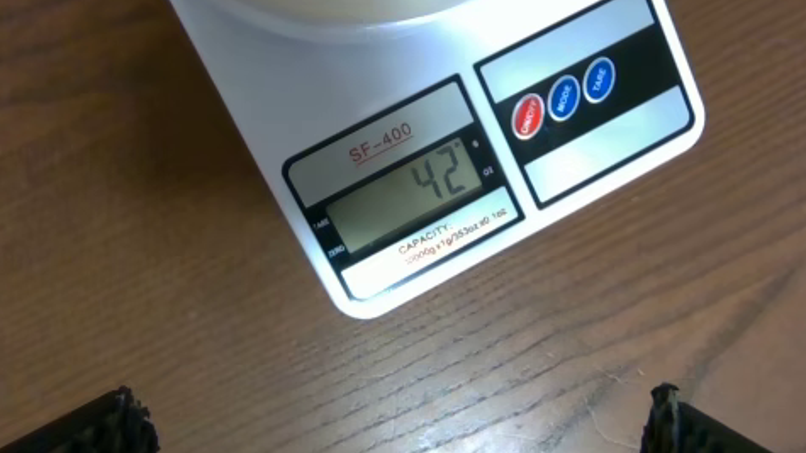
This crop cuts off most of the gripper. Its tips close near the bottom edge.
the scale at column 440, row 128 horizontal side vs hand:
right
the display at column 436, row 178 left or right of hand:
right
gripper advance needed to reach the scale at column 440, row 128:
115 mm
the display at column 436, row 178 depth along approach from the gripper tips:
110 mm
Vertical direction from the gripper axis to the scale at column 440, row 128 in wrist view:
up
